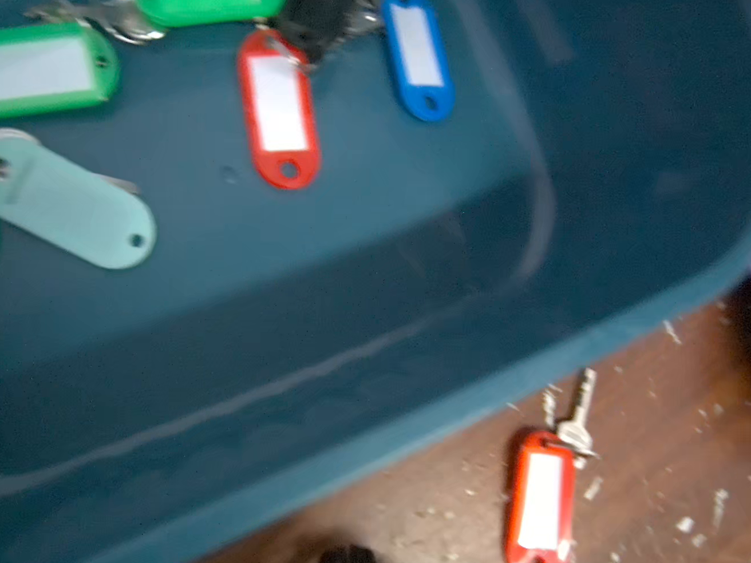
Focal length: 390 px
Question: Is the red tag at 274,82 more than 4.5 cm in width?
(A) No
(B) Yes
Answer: (A)

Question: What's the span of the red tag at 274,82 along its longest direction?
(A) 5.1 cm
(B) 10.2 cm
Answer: (A)

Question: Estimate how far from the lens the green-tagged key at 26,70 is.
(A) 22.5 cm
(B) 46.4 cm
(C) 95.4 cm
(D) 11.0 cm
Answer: (D)

